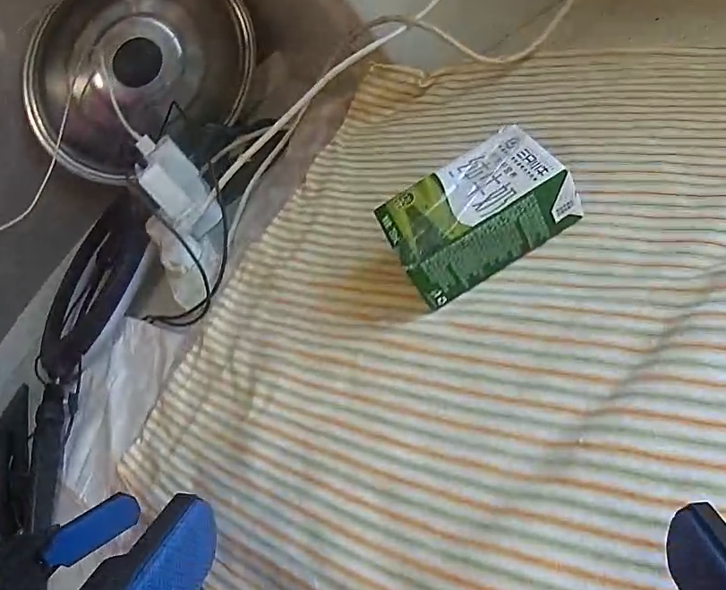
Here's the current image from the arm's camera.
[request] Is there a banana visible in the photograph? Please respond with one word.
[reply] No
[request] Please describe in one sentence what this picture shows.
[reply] The picture shows a small carton lying on striped fabric, with cables, a white plug-like device and a round metallic object to the upper left, and blue-and-black gripper tips at the lower edge.
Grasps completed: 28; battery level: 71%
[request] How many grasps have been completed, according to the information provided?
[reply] A total of 28 grasps have been completed.
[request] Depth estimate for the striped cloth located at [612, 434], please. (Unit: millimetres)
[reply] 209
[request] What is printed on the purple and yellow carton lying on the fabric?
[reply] The carton is green and white, with Chinese characters.
